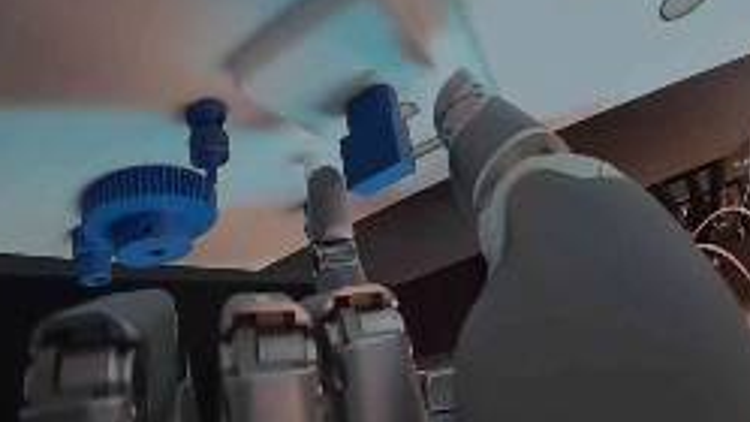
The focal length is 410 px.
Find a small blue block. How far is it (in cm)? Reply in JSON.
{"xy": [378, 137], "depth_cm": 12.4}
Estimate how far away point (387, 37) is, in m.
0.110
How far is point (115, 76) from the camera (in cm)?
9.0
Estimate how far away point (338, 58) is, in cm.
11.1
